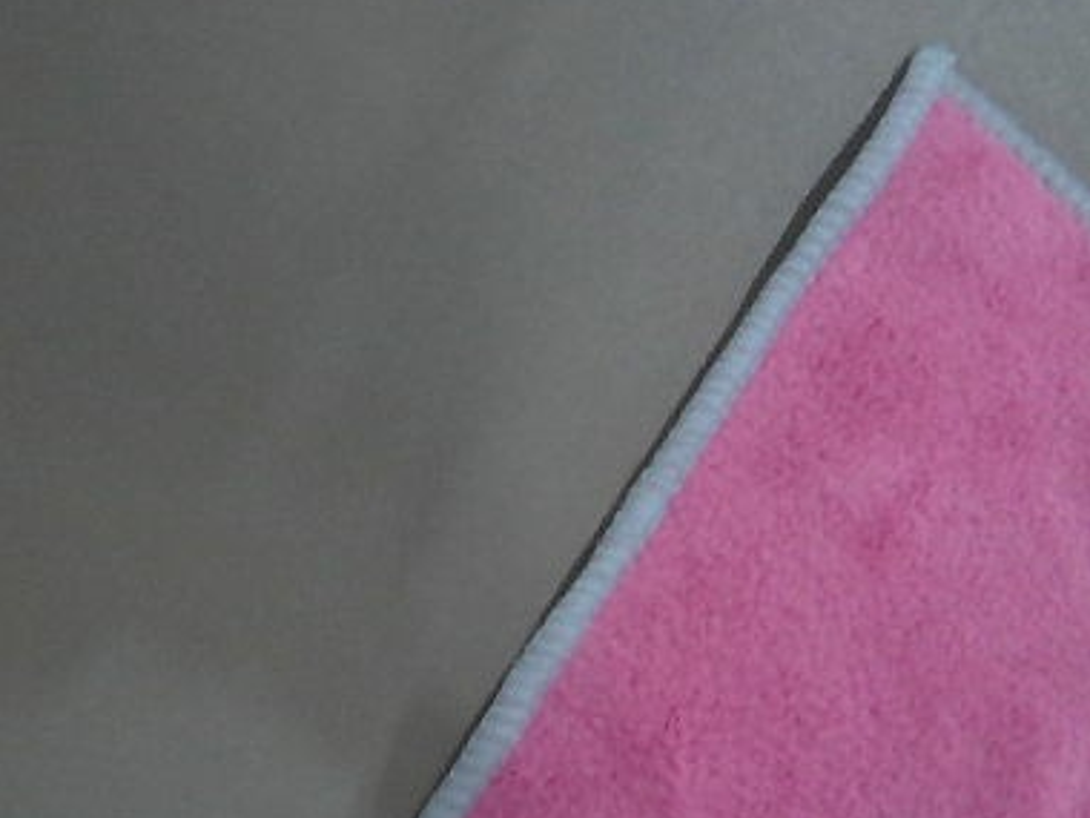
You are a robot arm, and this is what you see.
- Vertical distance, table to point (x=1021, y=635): 0.0 cm
